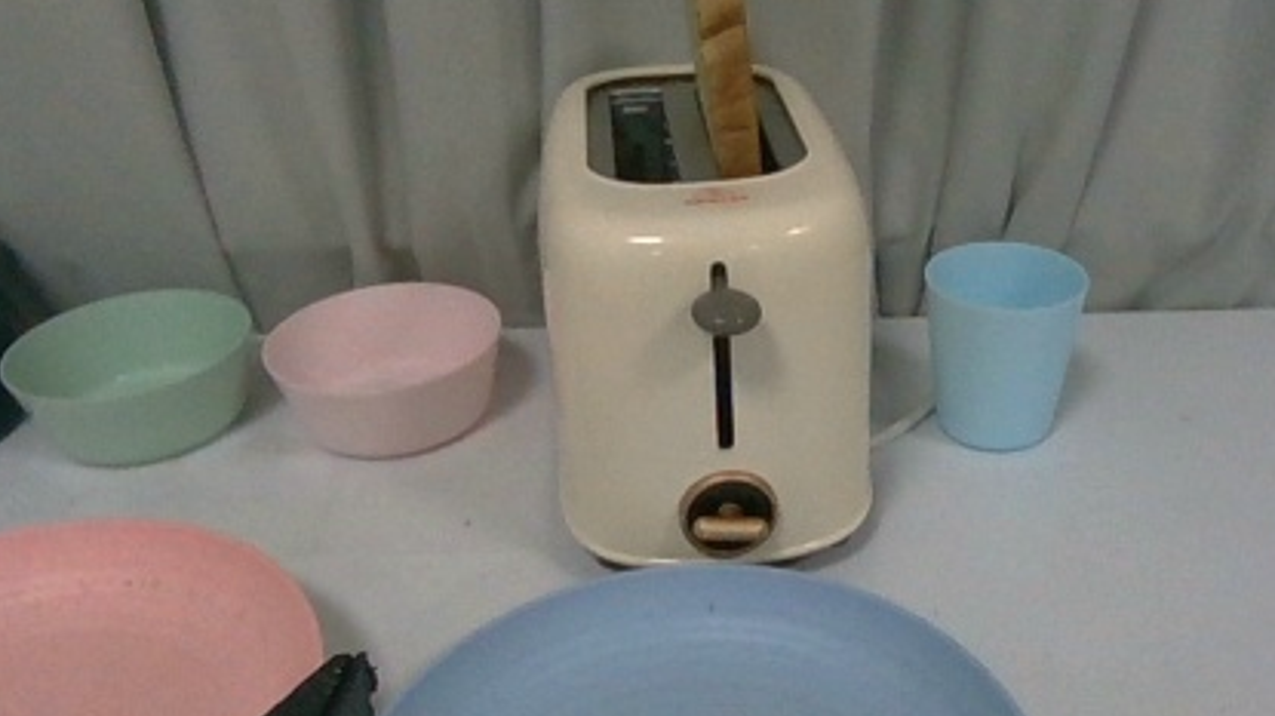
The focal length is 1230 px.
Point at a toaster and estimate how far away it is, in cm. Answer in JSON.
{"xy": [705, 293], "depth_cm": 45.1}
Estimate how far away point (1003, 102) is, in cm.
63.8
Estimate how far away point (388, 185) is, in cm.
67.6
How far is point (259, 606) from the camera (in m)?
0.490
